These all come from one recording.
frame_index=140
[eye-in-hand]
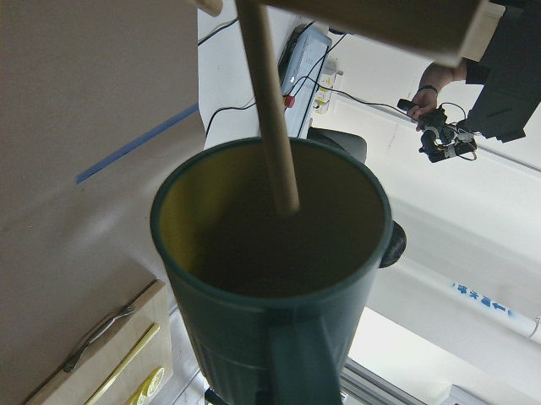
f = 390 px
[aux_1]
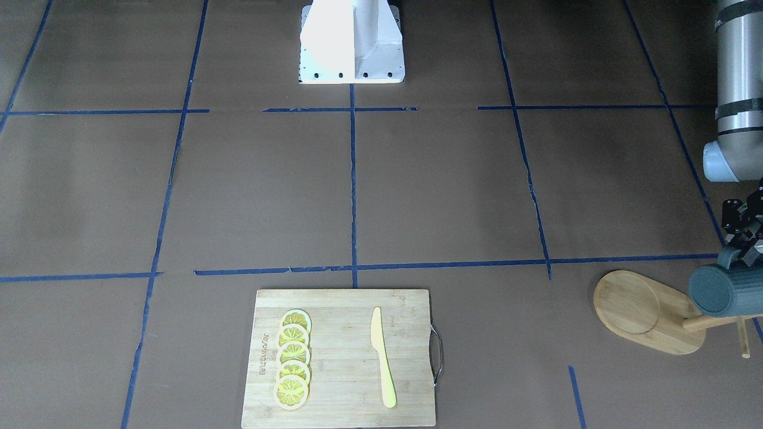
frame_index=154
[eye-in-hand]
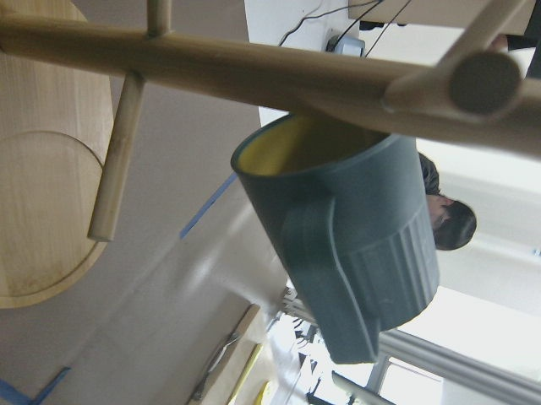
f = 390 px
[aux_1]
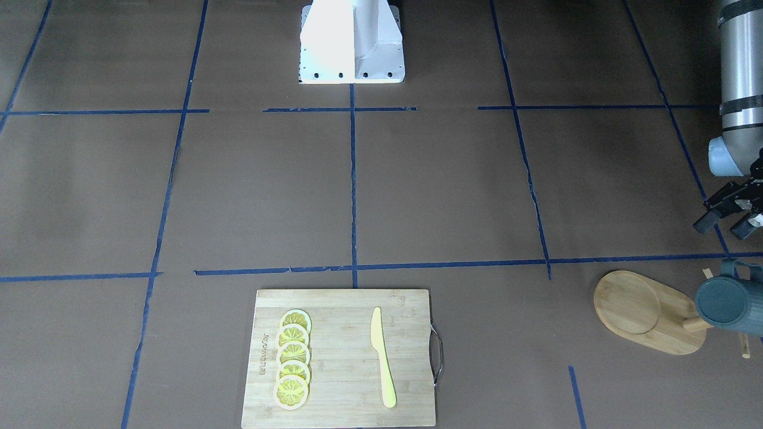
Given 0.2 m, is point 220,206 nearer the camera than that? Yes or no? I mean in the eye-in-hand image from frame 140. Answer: Yes
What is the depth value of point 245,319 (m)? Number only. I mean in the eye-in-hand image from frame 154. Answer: 0.659
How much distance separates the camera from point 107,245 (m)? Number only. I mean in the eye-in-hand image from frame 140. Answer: 0.482
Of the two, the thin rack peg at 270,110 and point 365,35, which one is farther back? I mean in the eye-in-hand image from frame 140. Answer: thin rack peg at 270,110
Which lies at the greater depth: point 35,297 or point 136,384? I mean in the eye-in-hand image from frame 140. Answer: point 136,384
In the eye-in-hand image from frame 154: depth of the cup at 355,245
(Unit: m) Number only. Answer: 0.161
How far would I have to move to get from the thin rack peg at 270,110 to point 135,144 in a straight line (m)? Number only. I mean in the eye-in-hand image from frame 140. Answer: 0.353
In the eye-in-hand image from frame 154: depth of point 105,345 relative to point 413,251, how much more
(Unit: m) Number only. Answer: 0.209
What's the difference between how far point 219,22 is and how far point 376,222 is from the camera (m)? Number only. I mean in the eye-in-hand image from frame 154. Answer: 0.244
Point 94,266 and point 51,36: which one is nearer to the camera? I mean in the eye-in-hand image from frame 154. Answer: point 51,36
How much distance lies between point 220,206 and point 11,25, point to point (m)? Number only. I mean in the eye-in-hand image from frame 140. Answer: 0.234
